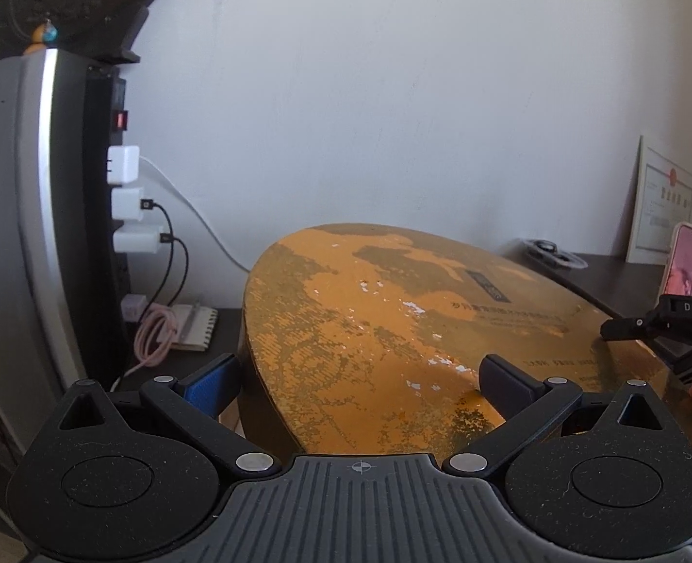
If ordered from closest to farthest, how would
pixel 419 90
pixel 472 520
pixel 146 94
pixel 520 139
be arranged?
1. pixel 472 520
2. pixel 146 94
3. pixel 419 90
4. pixel 520 139

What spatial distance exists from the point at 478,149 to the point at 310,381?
0.574 meters

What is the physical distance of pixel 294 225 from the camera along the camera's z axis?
56.3 centimetres

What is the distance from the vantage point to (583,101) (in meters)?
0.565

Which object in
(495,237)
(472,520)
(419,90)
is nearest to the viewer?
(472,520)

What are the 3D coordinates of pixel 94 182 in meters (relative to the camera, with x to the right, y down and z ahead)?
(-0.320, -0.121, 0.366)

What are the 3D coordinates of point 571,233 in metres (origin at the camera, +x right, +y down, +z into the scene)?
(0.500, -0.105, 0.688)

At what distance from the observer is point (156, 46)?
1.304ft

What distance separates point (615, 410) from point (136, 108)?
23.58 inches

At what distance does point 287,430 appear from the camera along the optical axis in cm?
10.4

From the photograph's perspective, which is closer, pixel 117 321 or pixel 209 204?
pixel 117 321

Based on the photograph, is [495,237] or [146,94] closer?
[146,94]

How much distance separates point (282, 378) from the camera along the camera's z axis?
4.74 inches

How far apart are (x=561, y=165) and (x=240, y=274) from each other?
0.649m

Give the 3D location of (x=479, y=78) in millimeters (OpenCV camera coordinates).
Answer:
(224, -346, 518)

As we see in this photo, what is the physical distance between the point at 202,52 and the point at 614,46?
840 millimetres

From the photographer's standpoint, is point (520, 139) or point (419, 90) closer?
point (419, 90)

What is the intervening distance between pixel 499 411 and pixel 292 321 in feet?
0.292

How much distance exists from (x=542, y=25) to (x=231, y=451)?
77.3 cm

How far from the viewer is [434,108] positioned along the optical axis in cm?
52.8

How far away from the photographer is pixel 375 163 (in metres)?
0.550

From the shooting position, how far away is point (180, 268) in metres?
0.546

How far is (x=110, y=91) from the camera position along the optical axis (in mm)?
329
